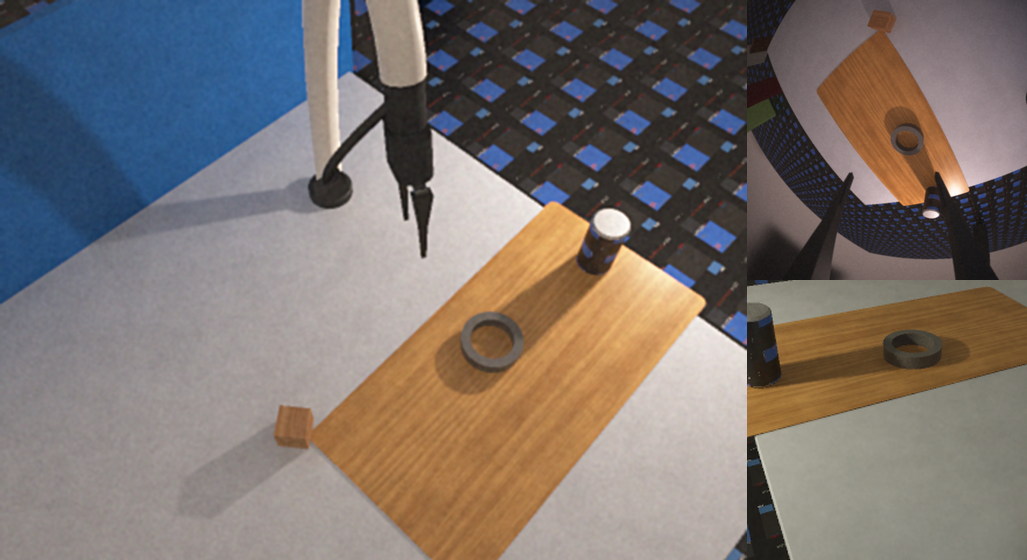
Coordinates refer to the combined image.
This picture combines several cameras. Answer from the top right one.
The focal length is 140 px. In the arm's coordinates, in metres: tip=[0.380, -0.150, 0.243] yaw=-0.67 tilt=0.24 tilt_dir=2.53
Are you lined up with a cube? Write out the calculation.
Cube: pixel (881, 21)
Going straight down, the gripper lands at: (924, 98)
Gap right in the image ≈ -0.104 m
Gap up in the image ≈ 0.220 m
Image right, in the arm's axes = (cos(yaw), sin(yaw)) = (cos(-0.67), sin(-0.67)) = (0.784, -0.621)
Image up, in the arm's axes = (-sin(yaw), cos(yaw)) = (0.621, 0.784)
Move = gap right * image right + gap up * image up = -0.104 * (0.784, -0.621) + 0.220 * (0.621, 0.784) = (0.055, 0.237) m
Goal = tip + move = (0.380, -0.150) + (0.055, 0.237) = (0.435, 0.087) m
Distance to move = sqrt(0.055^2 + 0.237^2) = 0.243 m
Lined up (within 0.02 m)? 0.243 >= 0.02, so no
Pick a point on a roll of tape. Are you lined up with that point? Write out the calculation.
Roll of tape: pixel (902, 148)
Going straight down, the gripper lands at: (924, 98)
Gap right in the image ≈ -0.064 m
Gap up in the image ≈ -0.168 m
Image right, in the arm's axes = (cos(yaw), sin(yaw)) = (cos(-0.67), sin(-0.67)) = (0.784, -0.621)
Image up, in the arm's axes = (-sin(yaw), cos(yaw)) = (0.621, 0.784)
Move = gap right * image right + gap up * image up = -0.064 * (0.784, -0.621) + (-0.168) * (0.621, 0.784) = (-0.155, -0.092) m
Goal = tip + move = (0.380, -0.150) + (-0.155, -0.092) = (0.225, -0.242) m
Distance to move = sqrt((-0.155)^2 + (-0.092)^2) = 0.180 m
Lined up (within 0.02 m)? 0.180 >= 0.02, so no
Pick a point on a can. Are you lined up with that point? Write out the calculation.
Can: pixel (931, 202)
Going straight down, the gripper lands at: (924, 98)
Gap right in the image ≈ 0.062 m
Gap up in the image ≈ -0.347 m
Image right, in the arm's axes = (cos(yaw), sin(yaw)) = (cos(-0.67), sin(-0.67)) = (0.784, -0.621)
Image up, in the arm's axes = (-sin(yaw), cos(yaw)) = (0.621, 0.784)
Move = gap right * image right + gap up * image up = 0.062 * (0.784, -0.621) + (-0.347) * (0.621, 0.784) = (-0.167, -0.311) m
Goal = tip + move = (0.380, -0.150) + (-0.167, -0.311) = (0.213, -0.461) m
Distance to move = sqrt((-0.167)^2 + (-0.311)^2) = 0.353 m
Lined up (within 0.02 m)? 0.353 >= 0.02, so no
